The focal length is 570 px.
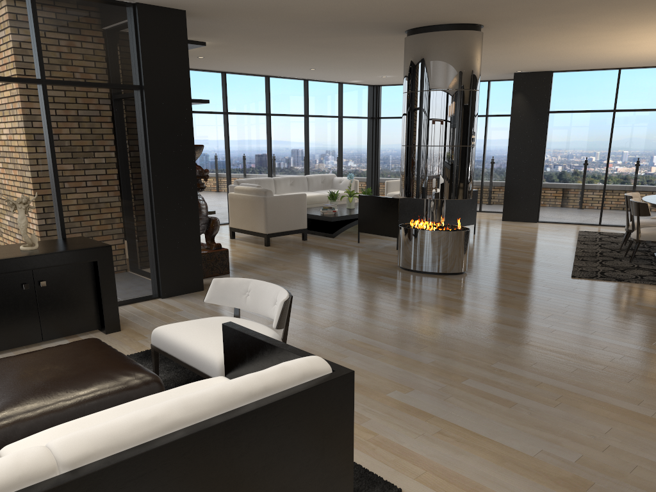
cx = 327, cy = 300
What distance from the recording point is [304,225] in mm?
8977

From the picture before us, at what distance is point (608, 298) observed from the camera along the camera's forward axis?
5730mm

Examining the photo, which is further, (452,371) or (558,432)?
(452,371)

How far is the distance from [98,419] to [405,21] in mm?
5254

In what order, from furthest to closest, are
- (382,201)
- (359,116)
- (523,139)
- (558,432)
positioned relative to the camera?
(359,116) > (523,139) > (382,201) > (558,432)

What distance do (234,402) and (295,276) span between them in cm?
496

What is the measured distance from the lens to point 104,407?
2623 mm

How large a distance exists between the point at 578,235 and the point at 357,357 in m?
6.78

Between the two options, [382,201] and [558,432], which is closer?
[558,432]

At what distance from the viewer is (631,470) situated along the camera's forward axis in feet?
9.08

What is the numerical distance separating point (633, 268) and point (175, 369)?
5.79 m

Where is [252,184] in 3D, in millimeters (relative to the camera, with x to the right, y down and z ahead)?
(-1373, -2098, 10228)

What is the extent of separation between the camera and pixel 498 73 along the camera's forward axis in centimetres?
1064

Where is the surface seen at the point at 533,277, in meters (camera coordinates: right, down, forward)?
(2.41, -0.26, 6.61)

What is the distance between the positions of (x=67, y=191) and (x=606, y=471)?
4.68 meters

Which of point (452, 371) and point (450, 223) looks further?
point (450, 223)

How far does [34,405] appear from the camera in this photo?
2457mm

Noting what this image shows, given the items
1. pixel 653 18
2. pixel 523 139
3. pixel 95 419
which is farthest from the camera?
pixel 523 139

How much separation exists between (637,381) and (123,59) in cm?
497

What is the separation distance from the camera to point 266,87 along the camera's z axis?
429 inches

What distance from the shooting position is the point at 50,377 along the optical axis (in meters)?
2.68

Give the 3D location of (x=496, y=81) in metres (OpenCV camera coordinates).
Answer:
(3.49, -4.55, 11.73)

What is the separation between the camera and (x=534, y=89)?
10347 mm
